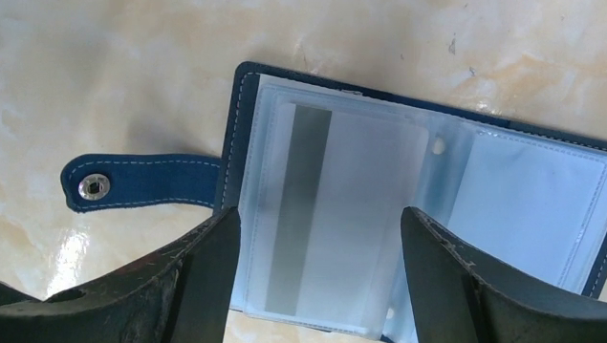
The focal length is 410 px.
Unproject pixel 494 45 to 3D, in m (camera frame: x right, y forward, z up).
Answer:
(0.068, 0.141, 0.045)

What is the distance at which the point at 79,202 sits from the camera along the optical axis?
0.146 metres

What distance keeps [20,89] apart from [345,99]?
5.00 inches

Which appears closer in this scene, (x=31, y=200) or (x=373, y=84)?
(x=373, y=84)

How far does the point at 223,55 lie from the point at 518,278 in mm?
121

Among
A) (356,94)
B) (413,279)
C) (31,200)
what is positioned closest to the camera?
(413,279)

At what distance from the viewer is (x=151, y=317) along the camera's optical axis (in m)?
0.076

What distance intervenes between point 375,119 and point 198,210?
0.081m

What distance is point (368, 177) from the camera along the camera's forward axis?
154mm

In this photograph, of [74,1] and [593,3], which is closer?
[593,3]

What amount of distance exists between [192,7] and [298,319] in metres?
0.129

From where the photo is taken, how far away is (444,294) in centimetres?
9.5

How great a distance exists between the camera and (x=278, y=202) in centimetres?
16.1

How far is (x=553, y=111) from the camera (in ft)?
0.478

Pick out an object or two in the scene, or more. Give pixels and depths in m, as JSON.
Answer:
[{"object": "silver card", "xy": [336, 203], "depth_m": 0.158}]

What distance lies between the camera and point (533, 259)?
0.509 feet

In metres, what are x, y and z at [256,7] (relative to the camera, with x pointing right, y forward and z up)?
(-0.017, 0.147, 0.059)

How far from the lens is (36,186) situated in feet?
0.586
